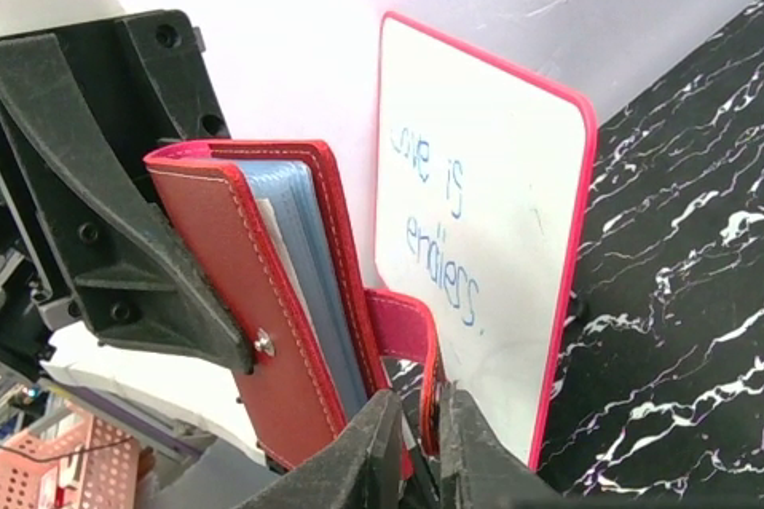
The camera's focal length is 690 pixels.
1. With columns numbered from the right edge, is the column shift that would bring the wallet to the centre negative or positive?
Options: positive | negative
negative
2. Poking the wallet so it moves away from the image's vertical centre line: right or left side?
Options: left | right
right
